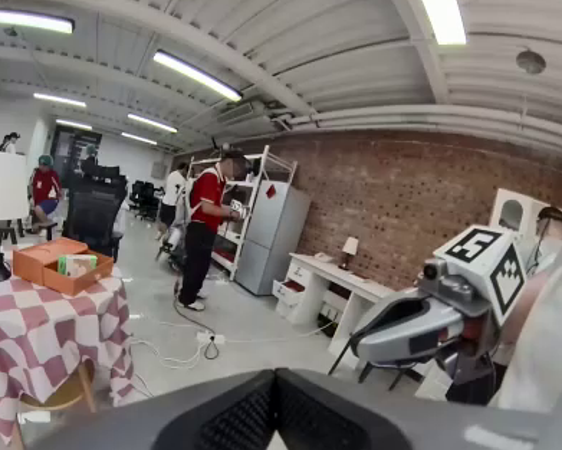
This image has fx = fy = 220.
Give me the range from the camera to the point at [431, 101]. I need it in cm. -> ~218.8 cm
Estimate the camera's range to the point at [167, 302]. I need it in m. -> ~1.844 m
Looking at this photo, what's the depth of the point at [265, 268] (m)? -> ~2.686 m
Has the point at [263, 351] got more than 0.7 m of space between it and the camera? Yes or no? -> yes
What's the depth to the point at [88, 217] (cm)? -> ~151.1 cm
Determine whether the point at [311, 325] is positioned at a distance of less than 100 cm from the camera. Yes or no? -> no
